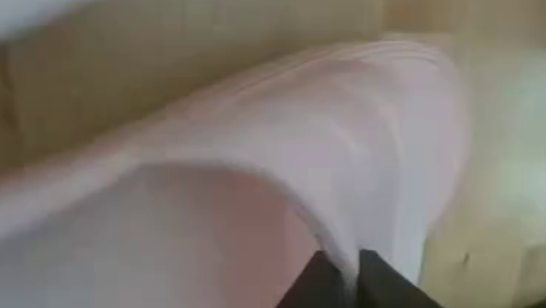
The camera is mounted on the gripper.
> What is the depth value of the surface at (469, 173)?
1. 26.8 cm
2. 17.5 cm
1
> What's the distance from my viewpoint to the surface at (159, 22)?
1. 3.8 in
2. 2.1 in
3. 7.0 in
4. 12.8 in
3
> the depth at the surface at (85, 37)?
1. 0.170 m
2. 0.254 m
1
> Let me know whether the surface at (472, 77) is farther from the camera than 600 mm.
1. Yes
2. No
2
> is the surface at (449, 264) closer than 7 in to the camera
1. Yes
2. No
2
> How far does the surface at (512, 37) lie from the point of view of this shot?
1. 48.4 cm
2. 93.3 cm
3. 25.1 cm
3
